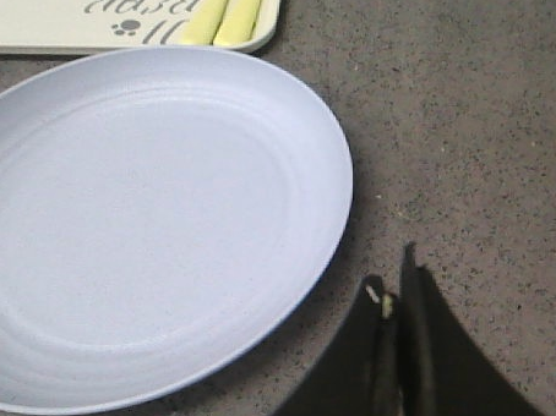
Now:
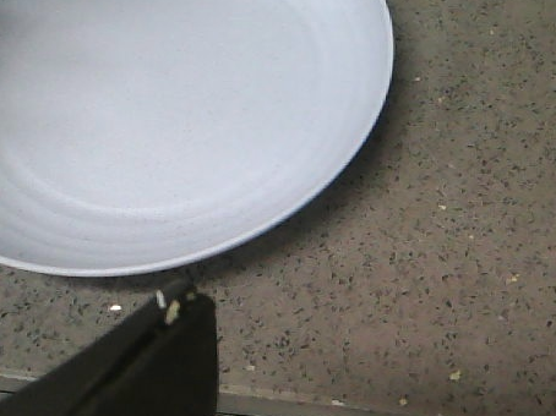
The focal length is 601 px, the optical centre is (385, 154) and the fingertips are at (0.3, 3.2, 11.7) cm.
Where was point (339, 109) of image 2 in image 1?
[307, 232]
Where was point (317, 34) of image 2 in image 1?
[285, 165]
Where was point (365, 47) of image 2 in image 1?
[328, 172]
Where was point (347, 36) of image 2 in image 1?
[311, 164]
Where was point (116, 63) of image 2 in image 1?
[102, 209]
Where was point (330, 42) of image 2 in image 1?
[296, 170]
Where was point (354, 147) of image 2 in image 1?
[321, 266]
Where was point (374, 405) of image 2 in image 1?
out of view
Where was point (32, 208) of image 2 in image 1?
[23, 353]
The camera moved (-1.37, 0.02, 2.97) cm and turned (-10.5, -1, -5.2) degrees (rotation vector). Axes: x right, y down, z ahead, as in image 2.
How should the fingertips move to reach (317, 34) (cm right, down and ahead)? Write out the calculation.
Match in image 1: (285, 165)
Lens distortion: small
Corrected for the turn = (285, 165) rotated by (10.5, 1, 5.2) degrees = (299, 45)
Shift in x = 299 − 317 = -18 px
Pixels from centre = 299 − 385 = -86 px
Depth = (focal length × move right − pixels from centre × move ahead) / shift = (601 × (-1.37) − (-86) × 2.97) / (-18) = (-823.37 − (-255.42)) / (-18) = -567.95 / (-18) = 31.6 cm
Right of the camera = (x − centre x) × depth / focal length = (317 − 385) × 31.6 / 601 = -3.6 cm
Down from the camera = (y − centre y) × depth / focal length = (34 − 154) × 31.6 / 601 = -6.3 cm
From the fingertips = (right, down, depth) − fingertips = (-3.6, -6.3, 31.6) − (0.3, 3.2, 11.7) = (-3.9, -9.5, 19.9) cm
Between the fingers? no
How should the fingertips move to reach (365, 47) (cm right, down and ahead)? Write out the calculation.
Match in image 1: (328, 172)
Lens distortion: small
Corrected for the turn = (328, 172) rotated by (10.5, 1, 5.2) degrees = (342, 56)
Shift in x = 342 − 365 = -23 px
Pixels from centre = 342 − 385 = -43 px
Depth = (focal length × move right − pixels from centre × move ahead) / shift = (601 × (-1.37) − (-43) × 2.97) / (-23) = (-823.37 − (-127.71)) / (-23) = -695.66 / (-23) = 30.2 cm
Right of the camera = (x − centre x) × depth / focal length = (365 − 385) × 30.2 / 601 = -1.0 cm
Down from the camera = (y − centre y) × depth / focal length = (47 − 154) × 30.2 / 601 = -5.4 cm
From the fingertips = (right, down, depth) − fingertips = (-1.0, -5.4, 30.2) − (0.3, 3.2, 11.7) = (-1.3, -8.6, 18.5) cm
Between the fingers? no
